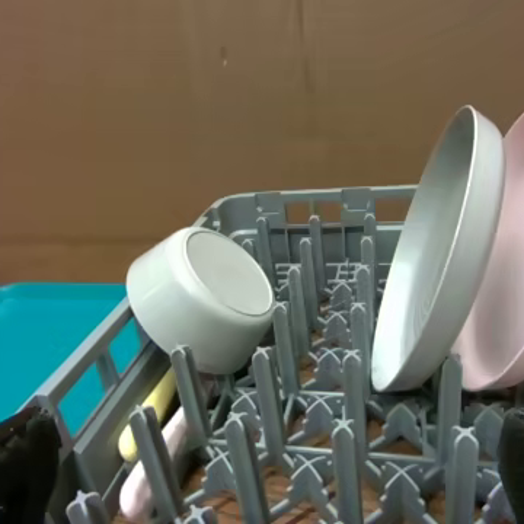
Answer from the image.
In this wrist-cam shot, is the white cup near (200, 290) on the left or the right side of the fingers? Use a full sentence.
The lateral correction needed for the white cup near (200, 290) is to the left.
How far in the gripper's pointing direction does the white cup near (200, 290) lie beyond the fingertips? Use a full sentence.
To be level with the white cup near (200, 290), the gripper must still advance 0.206 metres.
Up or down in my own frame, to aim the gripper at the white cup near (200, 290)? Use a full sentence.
In the end effector's frame, pointing straight at the white cup near (200, 290) requires the gripper to move down.
